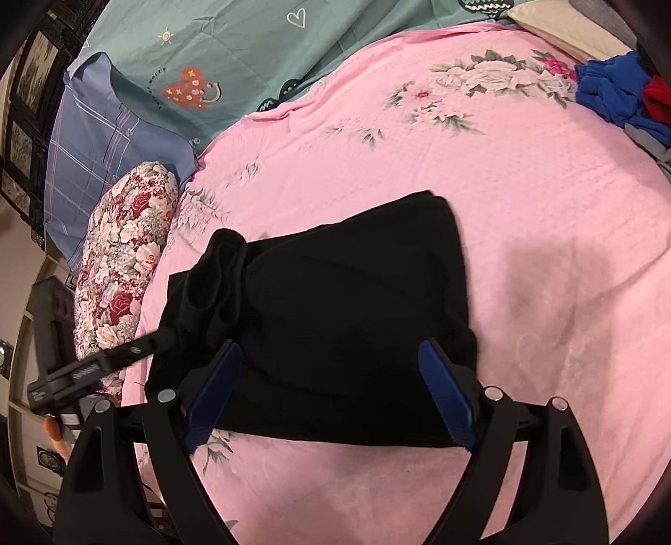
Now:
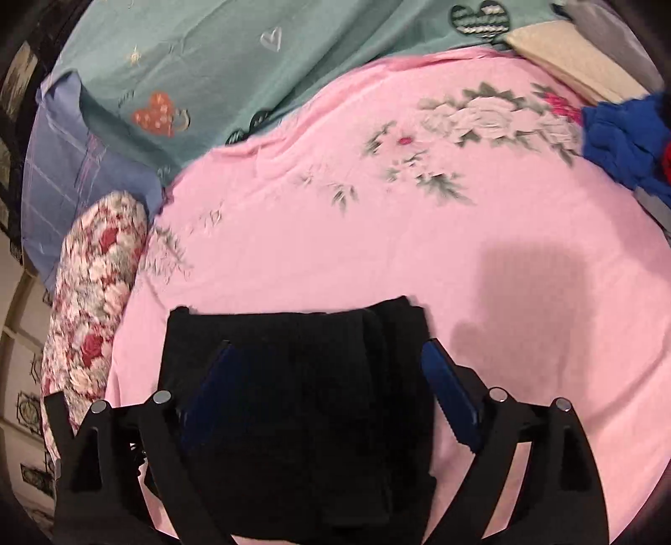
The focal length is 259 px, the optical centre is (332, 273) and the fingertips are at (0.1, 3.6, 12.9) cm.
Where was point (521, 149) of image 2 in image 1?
[521, 96]
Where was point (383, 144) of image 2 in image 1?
[404, 98]
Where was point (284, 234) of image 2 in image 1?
[320, 170]
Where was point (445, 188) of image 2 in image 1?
[458, 124]
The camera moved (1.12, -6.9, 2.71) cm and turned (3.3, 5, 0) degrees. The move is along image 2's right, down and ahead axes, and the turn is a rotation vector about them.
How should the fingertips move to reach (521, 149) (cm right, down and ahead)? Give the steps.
Same point in image 1: (521, 96)
Lens distortion: too large to triangulate
Estimated depth ≈ 19.0 cm
Right of the camera ≈ 19.5 cm
Down from the camera ≈ -12.8 cm
From the fingertips = (right, down, depth) - fingertips = (19.5, -12.8, 19.0) - (0.1, 3.6, 12.9) = (19.4, -16.4, 6.1) cm
Would closing now pinch that exact spot? no
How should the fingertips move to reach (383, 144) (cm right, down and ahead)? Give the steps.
Same point in image 1: (404, 98)
Lens distortion: too large to triangulate
Estimated depth ≈ 28.2 cm
Right of the camera ≈ 6.1 cm
Down from the camera ≈ -15.6 cm
From the fingertips = (right, down, depth) - fingertips = (6.1, -15.6, 28.2) - (0.1, 3.6, 12.9) = (6.0, -19.2, 15.3) cm
Would closing now pinch that exact spot? no
